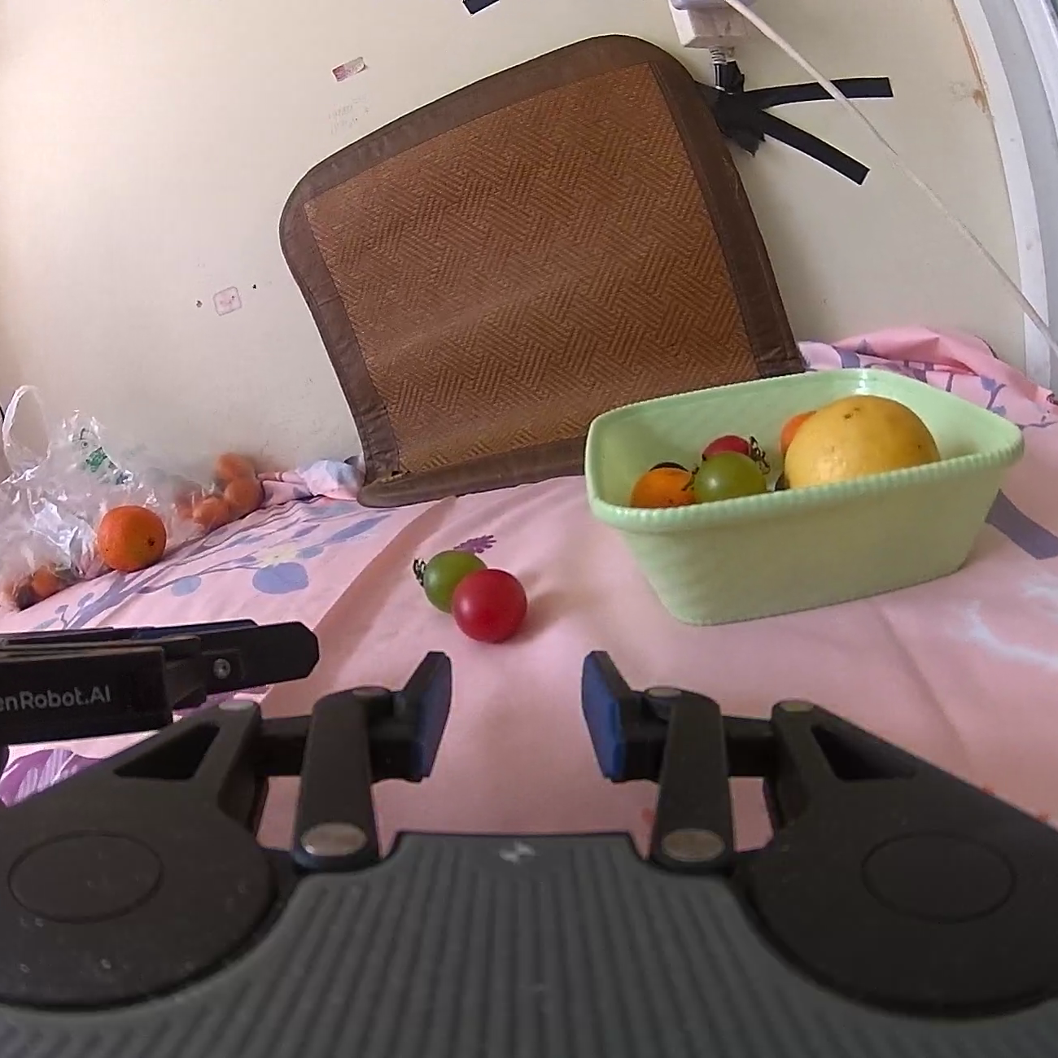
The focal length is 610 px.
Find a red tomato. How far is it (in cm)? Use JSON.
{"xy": [487, 608], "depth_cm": 23.3}
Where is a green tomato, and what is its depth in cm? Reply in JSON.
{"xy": [443, 570], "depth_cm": 26.3}
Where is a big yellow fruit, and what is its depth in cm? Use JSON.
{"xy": [863, 435], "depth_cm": 18.2}
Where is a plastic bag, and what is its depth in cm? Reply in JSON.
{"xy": [27, 538], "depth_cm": 50.7}
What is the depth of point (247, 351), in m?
0.564
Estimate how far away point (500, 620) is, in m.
0.233
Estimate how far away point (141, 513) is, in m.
0.487
